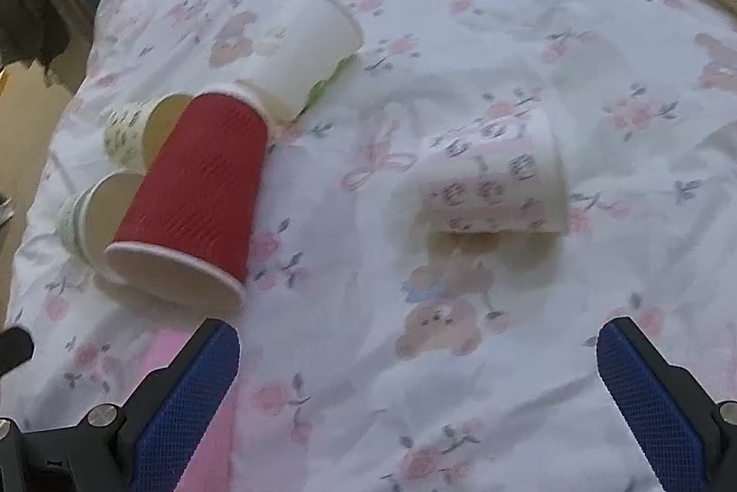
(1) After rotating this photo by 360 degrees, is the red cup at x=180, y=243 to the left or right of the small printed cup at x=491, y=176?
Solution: Left.
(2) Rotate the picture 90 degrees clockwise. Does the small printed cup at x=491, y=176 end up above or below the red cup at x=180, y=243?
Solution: Below.
